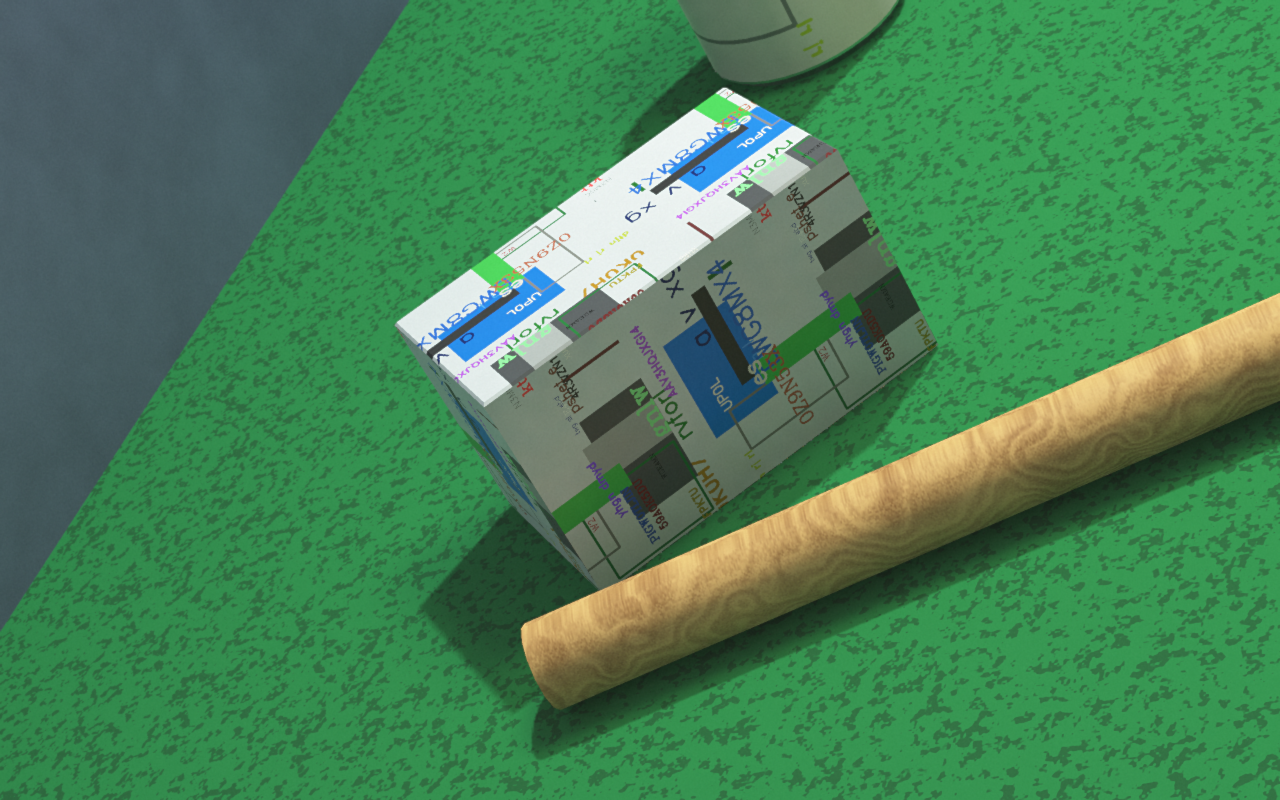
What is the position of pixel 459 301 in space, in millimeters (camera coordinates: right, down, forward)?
(-51, -28, 807)

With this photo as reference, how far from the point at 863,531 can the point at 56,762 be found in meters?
0.278

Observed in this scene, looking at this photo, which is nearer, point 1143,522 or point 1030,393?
point 1143,522

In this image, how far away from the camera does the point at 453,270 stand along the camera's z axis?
98.5 cm

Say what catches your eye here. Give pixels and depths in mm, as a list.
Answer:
- box [670, 334]: 773 mm

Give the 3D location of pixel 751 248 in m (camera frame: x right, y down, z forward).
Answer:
(0.030, -0.041, 0.775)

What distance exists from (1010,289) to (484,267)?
0.152 m

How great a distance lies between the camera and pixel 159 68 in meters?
1.046

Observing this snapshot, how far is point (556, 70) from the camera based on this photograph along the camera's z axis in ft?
3.513

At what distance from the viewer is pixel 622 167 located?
824mm

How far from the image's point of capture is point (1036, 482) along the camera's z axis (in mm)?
721

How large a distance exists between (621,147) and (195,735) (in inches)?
10.95

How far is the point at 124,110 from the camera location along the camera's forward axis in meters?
1.026

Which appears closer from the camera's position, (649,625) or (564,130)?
(649,625)

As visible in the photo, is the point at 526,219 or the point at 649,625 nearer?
the point at 649,625

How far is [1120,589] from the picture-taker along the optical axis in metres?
0.696

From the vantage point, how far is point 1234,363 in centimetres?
70.9

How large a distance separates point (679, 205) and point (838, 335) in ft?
0.190
